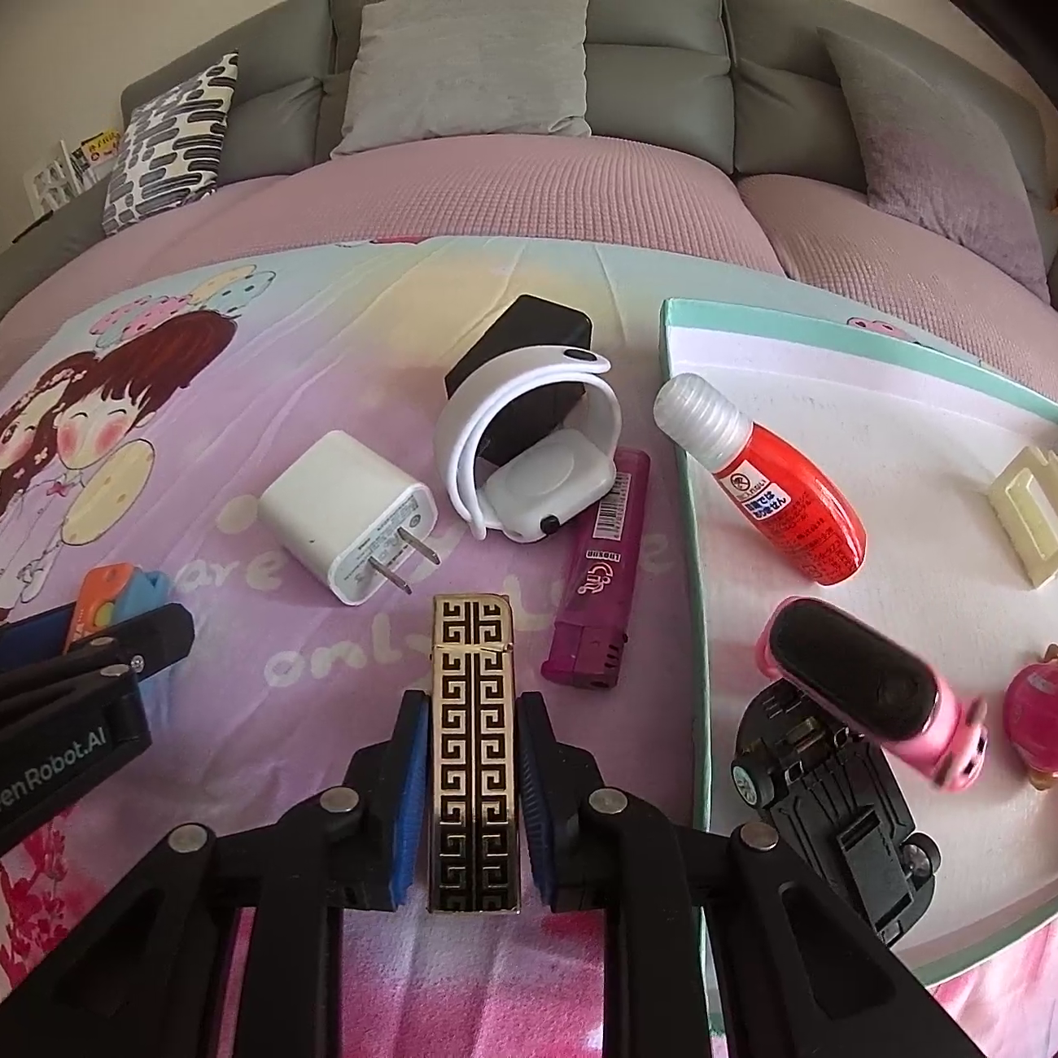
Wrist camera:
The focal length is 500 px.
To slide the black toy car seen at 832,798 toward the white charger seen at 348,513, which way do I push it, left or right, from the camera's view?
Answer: left
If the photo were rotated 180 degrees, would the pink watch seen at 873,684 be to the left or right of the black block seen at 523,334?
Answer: left
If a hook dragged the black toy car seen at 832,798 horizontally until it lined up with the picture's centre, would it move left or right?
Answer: left
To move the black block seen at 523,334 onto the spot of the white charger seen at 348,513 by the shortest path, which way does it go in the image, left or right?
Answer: left
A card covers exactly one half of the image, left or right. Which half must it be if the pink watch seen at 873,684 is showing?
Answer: left
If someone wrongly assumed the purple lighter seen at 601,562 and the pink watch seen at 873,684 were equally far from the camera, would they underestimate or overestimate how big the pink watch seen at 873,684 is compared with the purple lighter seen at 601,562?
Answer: overestimate
